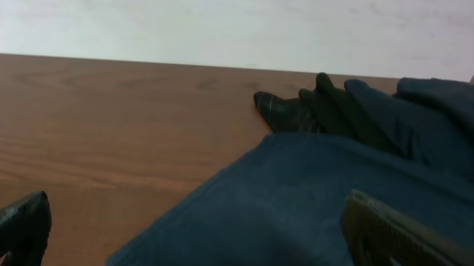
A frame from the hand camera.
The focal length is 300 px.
(1) The distance from the gripper fingertips to the navy fabric at (429,138) is what?
Solution: Approximately 36.5 cm.
